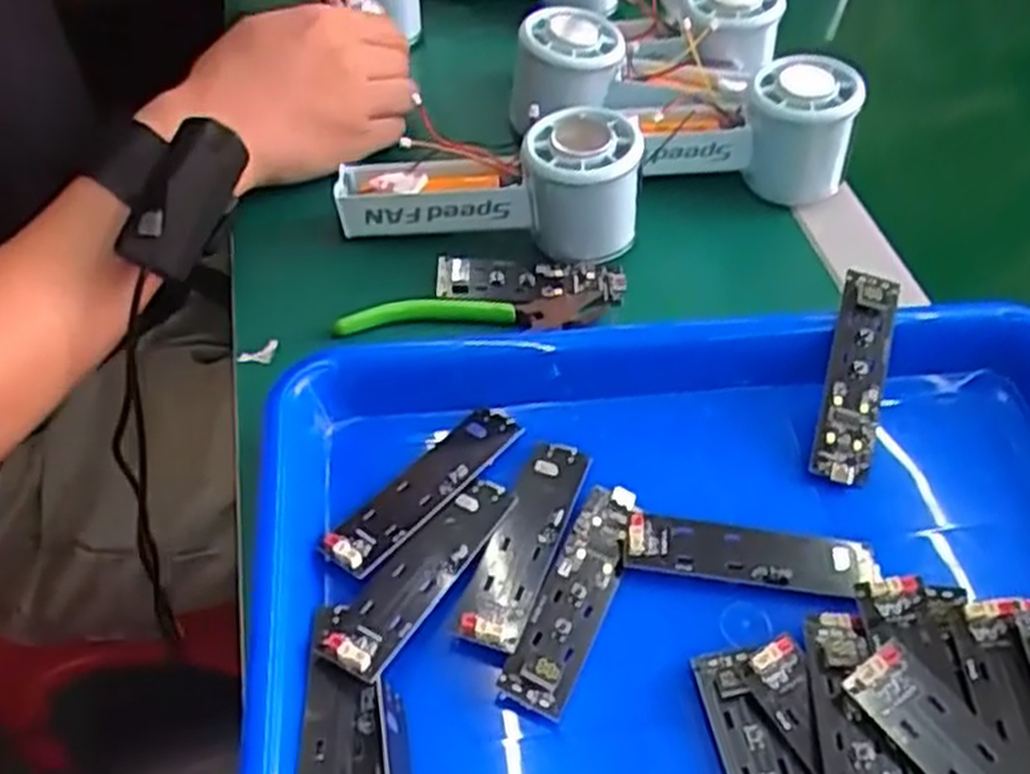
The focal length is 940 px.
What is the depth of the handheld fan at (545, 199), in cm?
46.9
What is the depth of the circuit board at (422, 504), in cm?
35.9
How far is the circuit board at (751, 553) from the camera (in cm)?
34.5
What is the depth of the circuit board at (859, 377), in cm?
38.5
